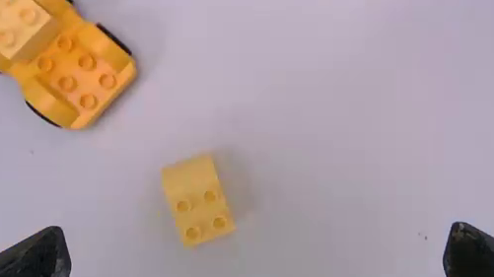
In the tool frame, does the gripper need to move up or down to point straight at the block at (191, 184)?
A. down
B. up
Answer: A.
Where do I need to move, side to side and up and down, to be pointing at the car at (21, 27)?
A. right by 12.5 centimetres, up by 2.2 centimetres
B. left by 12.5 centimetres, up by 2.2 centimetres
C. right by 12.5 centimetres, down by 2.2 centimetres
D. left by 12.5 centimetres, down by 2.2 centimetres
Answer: B.
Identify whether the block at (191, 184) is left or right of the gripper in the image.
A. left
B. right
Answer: A.
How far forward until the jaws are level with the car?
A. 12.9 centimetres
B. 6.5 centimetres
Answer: A.
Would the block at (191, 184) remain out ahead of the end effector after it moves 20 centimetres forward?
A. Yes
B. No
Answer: B.
